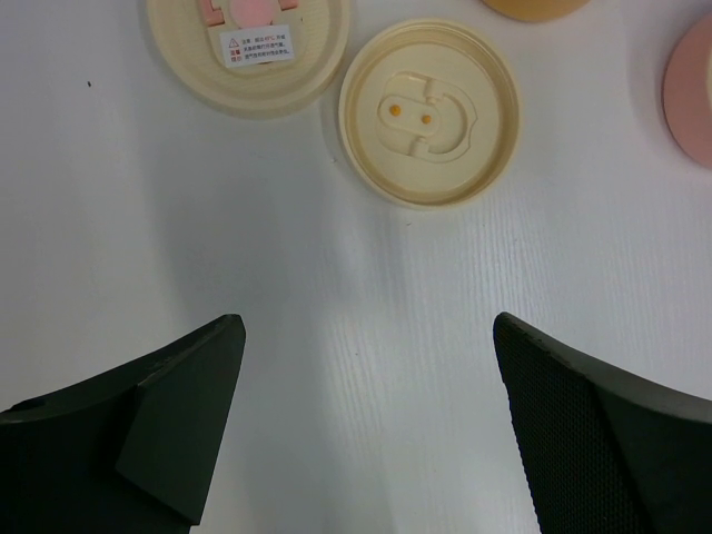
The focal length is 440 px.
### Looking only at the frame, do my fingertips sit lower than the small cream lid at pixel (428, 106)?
Yes

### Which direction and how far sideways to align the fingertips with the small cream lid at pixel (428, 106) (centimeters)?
Right by 4.0 centimeters

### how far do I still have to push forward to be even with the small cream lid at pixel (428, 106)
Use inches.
~6.9 inches

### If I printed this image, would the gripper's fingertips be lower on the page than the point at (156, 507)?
No

